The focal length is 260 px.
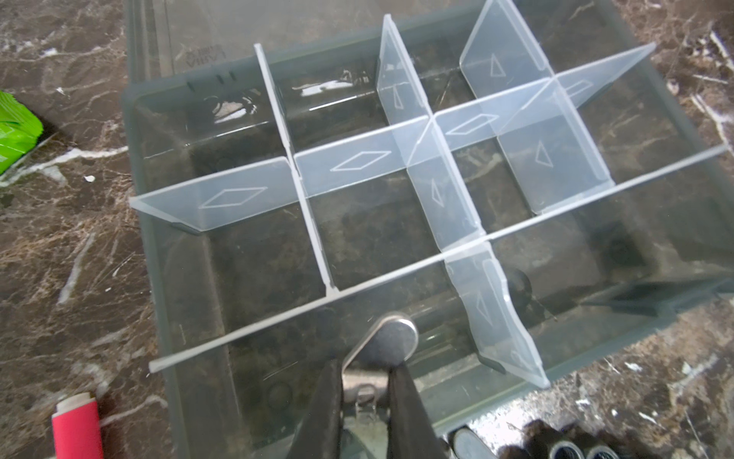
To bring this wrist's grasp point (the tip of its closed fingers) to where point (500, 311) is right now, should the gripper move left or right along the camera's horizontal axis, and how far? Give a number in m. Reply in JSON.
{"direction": "right", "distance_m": 0.063}

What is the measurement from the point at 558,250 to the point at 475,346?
0.086 meters

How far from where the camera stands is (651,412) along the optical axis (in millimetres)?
159

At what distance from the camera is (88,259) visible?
0.162m

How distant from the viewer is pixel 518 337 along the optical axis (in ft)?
0.365

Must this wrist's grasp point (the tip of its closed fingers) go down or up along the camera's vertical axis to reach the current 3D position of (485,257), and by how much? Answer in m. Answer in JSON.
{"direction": "up", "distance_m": 0.038}

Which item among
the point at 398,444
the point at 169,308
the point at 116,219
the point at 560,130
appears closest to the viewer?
the point at 398,444

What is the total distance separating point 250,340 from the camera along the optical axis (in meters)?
0.154

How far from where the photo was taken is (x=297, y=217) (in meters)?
0.172

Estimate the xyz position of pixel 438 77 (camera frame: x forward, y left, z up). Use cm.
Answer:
(20.2, -5.8, 11.0)

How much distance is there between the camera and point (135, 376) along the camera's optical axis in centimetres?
14.9

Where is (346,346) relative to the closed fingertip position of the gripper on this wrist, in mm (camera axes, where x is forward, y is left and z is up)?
(62, 11, -16)

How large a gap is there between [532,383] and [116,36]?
344 millimetres

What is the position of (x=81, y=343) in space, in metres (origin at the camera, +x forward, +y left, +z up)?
(0.152, 0.167, -0.064)

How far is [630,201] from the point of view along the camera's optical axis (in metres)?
0.183

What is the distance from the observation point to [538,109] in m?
0.150

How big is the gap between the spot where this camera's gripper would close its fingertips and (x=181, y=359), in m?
0.069

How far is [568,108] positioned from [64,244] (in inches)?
12.06

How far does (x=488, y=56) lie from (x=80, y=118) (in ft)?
0.941

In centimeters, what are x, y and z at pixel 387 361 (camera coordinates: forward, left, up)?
(8.5, -0.7, -4.1)

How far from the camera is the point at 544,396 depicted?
6.21 inches

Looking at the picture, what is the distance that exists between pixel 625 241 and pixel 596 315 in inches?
2.66

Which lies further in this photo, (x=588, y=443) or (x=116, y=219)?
(x=116, y=219)

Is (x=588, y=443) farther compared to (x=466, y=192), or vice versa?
(x=588, y=443)

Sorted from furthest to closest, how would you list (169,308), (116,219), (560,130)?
(116,219)
(560,130)
(169,308)

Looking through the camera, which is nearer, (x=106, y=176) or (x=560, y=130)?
(x=560, y=130)
